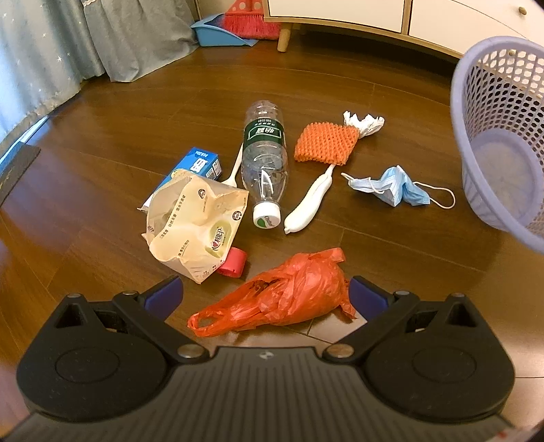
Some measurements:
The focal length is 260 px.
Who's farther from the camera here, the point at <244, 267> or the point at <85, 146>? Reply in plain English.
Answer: Of the point at <244, 267> and the point at <85, 146>, the one with the larger depth is the point at <85, 146>.
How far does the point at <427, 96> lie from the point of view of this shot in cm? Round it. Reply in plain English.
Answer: Looking through the camera, the point at <427, 96> is about 50 cm away.
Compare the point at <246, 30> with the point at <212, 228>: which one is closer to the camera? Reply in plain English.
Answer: For the point at <246, 30> versus the point at <212, 228>, closer to the camera is the point at <212, 228>.
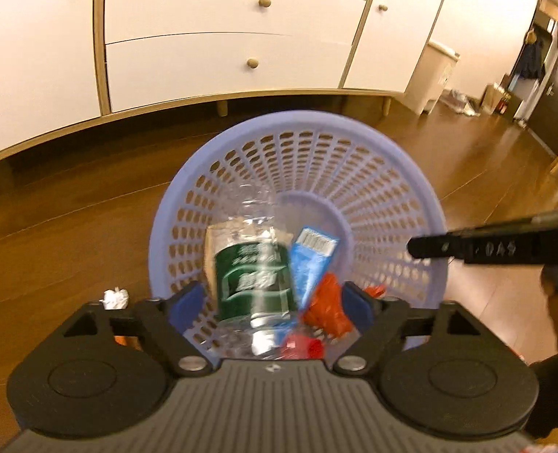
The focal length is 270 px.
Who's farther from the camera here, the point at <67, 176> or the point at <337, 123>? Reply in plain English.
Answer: Of the point at <67, 176> and the point at <337, 123>, the one with the larger depth is the point at <67, 176>.
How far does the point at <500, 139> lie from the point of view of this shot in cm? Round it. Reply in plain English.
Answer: Looking through the camera, the point at <500, 139> is about 151 cm away.
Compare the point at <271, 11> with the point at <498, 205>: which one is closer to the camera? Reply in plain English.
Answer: For the point at <271, 11> versus the point at <498, 205>, closer to the camera is the point at <271, 11>.
